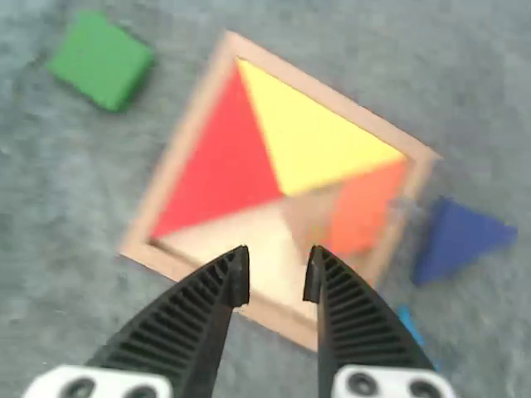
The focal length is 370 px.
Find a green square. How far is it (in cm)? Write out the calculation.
Position in the image: (100, 58)
Edges: (81, 93), (123, 29)
Apparent size = √((123 − 81)² + (93 − 29)²) = 77 px
Actual size ≈ 3.9 cm
Depth = focal length × actual size ÷ apparent size = 370 × 3.9 ÷ 77 = 18.7 cm
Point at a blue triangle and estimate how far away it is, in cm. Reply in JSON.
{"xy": [456, 236], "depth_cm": 21.1}
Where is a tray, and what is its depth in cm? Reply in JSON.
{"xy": [181, 151], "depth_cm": 19.4}
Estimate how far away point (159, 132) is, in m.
0.193
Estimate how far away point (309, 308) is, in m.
0.202
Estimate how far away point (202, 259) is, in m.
0.197
